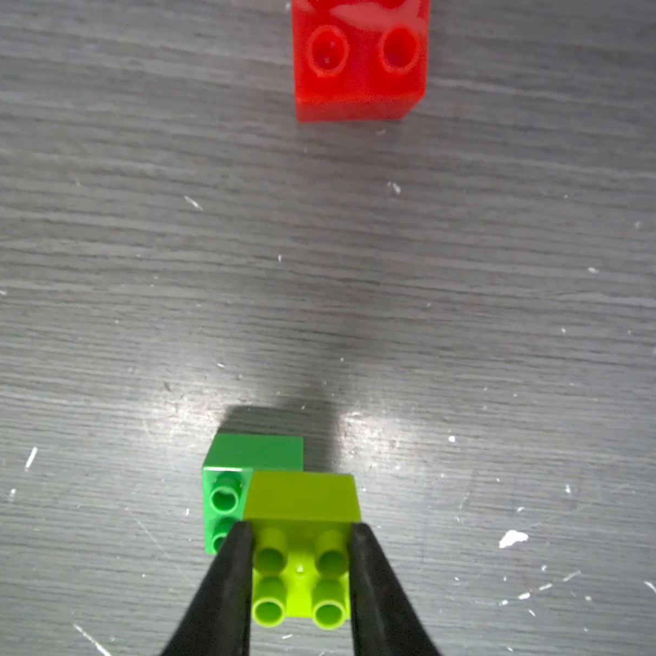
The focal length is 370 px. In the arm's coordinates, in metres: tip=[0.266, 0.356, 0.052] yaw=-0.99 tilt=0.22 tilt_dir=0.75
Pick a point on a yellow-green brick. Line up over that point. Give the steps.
Yellow-green brick: at (302, 507)
Spot straight below the gripper: (314, 540)
Error right in the image ~ -0.003 m
Error up in the image ~ 0.006 m
Image right, in the arm's axes = (cos(yaw), sin(yaw)) = (cos(-0.99), sin(-0.99)) = (0.549, -0.836)
Image up, in the arm's axes = (-sin(yaw), cos(yaw)) = (0.836, 0.549)
Move = error right * image right + error up * image up = -0.003 * (0.549, -0.836) + 0.006 * (0.836, 0.549) = (0.003, 0.006) m
Goal = tip + move = (0.266, 0.356) + (0.003, 0.006) = (0.269, 0.362) m
Distance to move = sqrt(0.003**2 + 0.006**2) = 0.007 m
Lined up already (within 0.02 m)? 0.007 < 0.02, so yes
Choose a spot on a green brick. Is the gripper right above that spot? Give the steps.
Green brick: at (236, 454)
Spot straight below the gripper: (314, 540)
Error right in the image ~ -0.027 m
Error up in the image ~ 0.007 m
Image right, in the arm's axes = (cos(yaw), sin(yaw)) = (cos(-0.99), sin(-0.99)) = (0.549, -0.836)
Image up, in the arm's axes = (-sin(yaw), cos(yaw)) = (0.836, 0.549)
Move = error right * image right + error up * image up = -0.027 * (0.549, -0.836) + 0.007 * (0.836, 0.549) = (-0.009, 0.026) m
Goal = tip + move = (0.266, 0.356) + (-0.009, 0.026) = (0.257, 0.382) m
Distance to move = sqrt((-0.009)**2 + 0.026**2) = 0.028 m
Lined up (within 0.02 m)? 0.028 >= 0.02, so no
